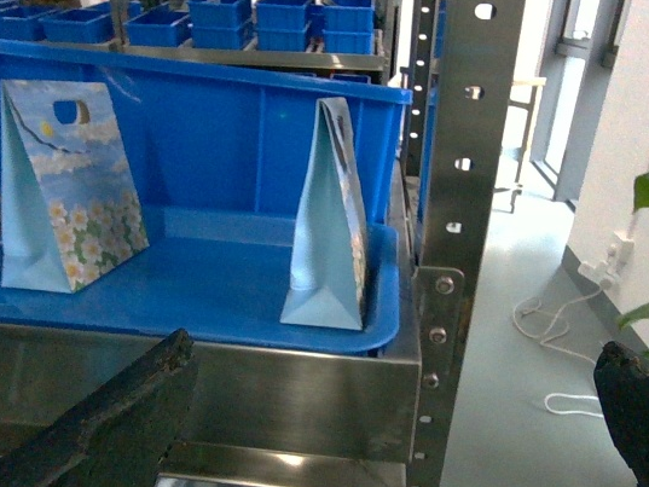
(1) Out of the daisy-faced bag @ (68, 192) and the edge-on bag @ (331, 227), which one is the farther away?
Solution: daisy-faced bag
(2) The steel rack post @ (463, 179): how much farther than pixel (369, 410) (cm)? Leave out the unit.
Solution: 6.8
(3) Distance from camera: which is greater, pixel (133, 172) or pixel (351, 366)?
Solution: pixel (133, 172)
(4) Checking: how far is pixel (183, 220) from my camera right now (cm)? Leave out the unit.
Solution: 51.2
